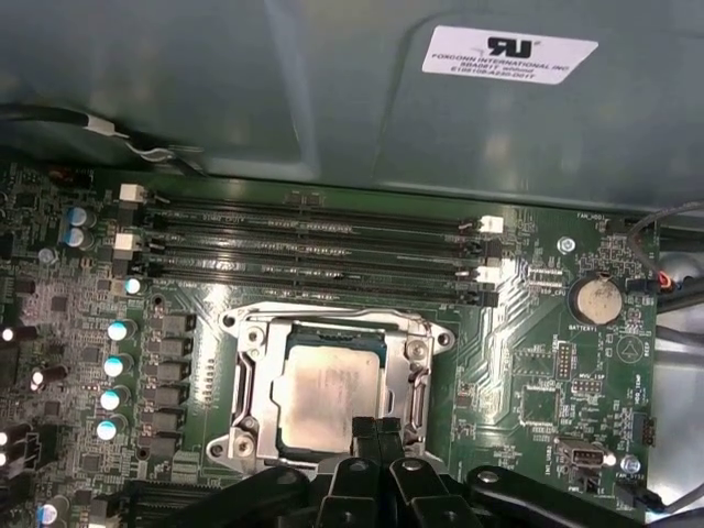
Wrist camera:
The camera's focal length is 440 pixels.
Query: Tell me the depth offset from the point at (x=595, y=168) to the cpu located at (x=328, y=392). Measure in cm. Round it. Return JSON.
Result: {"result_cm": 3}
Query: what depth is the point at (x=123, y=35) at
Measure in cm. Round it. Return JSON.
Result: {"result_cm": 9}
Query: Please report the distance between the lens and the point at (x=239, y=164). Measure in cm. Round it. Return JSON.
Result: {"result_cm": 19}
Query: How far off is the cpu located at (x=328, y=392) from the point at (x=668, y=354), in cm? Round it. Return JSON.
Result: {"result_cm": 17}
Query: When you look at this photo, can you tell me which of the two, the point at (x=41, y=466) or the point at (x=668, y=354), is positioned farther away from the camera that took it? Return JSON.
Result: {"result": "point at (x=668, y=354)"}
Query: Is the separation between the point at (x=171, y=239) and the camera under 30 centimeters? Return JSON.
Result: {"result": true}
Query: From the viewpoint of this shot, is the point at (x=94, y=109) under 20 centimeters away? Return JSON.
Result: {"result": true}
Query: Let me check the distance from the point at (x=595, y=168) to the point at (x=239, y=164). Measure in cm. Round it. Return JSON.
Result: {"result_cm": 14}
